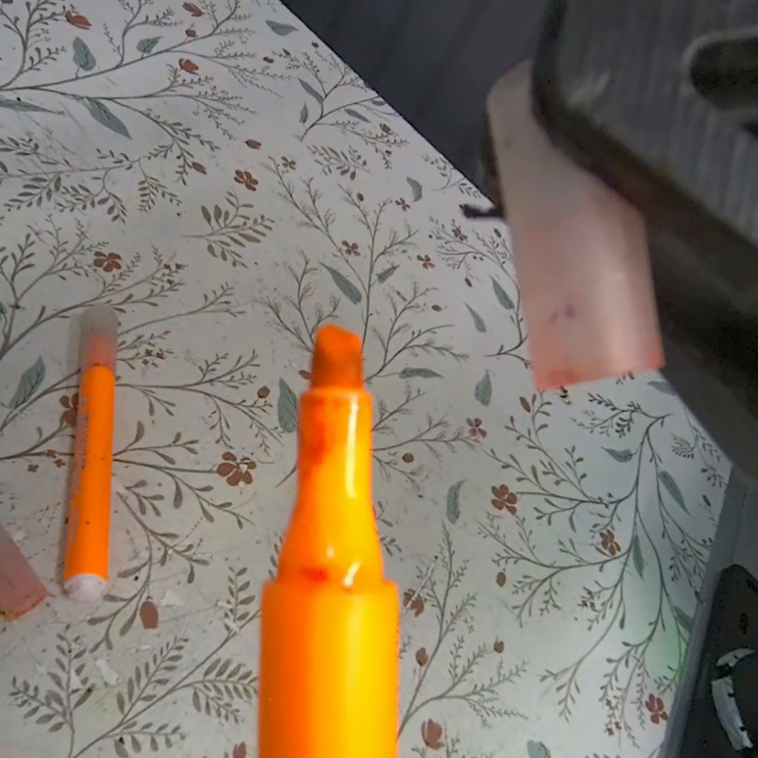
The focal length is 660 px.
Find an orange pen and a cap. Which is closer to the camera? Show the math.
Orange pen: pixel (328, 635), depth ≈ 6.6 cm
Cap: pixel (100, 339), depth ≈ 30.1 cm
Comparison: 6.6 < 30.1
Closer to the camera: orange pen
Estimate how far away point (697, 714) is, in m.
0.36
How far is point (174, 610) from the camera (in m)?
0.27
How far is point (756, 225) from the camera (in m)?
0.07
